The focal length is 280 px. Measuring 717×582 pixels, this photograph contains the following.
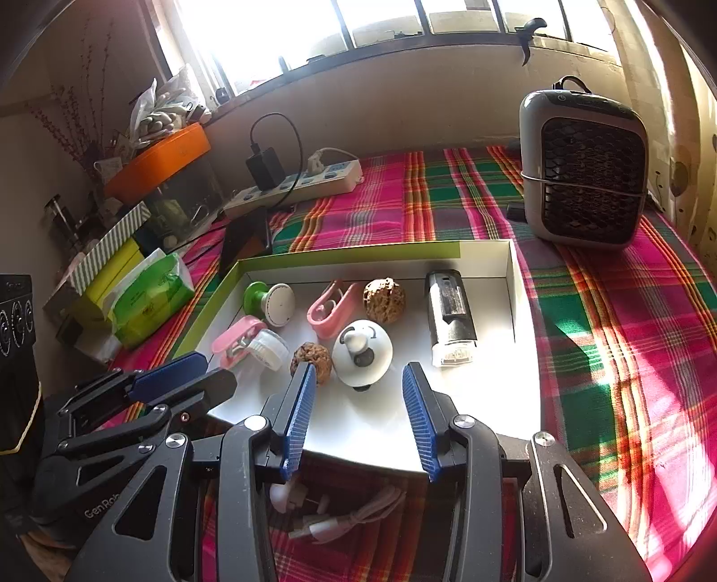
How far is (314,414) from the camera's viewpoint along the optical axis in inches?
6.30

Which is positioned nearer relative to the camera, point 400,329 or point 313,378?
point 313,378

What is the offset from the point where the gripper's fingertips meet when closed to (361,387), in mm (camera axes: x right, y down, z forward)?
(1, 14, 28)

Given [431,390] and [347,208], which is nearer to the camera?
[431,390]

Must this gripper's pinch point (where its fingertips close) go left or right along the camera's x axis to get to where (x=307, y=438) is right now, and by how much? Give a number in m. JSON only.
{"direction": "left", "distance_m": 0.031}

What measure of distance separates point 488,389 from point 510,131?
47.7cm

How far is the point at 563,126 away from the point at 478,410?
19.9 cm

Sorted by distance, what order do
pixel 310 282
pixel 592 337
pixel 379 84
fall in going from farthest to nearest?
pixel 379 84
pixel 310 282
pixel 592 337

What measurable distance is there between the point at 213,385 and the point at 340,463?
76mm

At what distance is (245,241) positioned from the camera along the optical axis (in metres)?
0.341

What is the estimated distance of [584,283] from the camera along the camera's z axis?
0.160 metres

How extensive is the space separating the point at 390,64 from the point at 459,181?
0.268 metres

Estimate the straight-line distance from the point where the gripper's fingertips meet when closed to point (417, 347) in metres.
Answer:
0.058

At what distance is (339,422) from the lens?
152 millimetres

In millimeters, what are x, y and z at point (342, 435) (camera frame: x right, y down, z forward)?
(-9, 78, 146)

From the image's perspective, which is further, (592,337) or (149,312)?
(149,312)

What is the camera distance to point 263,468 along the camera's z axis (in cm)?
6.3

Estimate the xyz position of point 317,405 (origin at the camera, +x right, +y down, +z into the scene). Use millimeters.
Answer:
(-25, 66, 164)

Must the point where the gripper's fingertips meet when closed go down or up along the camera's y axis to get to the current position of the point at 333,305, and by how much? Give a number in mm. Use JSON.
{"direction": "up", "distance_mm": 33}

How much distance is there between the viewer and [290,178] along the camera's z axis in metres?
0.429

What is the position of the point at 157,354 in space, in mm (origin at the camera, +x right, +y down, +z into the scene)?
(-231, 62, 254)

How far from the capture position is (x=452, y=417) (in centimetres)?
8.0

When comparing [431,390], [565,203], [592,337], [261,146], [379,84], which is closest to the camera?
[431,390]

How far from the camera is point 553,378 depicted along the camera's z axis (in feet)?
0.420

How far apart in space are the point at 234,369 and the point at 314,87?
498 millimetres

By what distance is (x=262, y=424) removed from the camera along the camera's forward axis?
7.6 centimetres

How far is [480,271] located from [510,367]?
7.7 centimetres
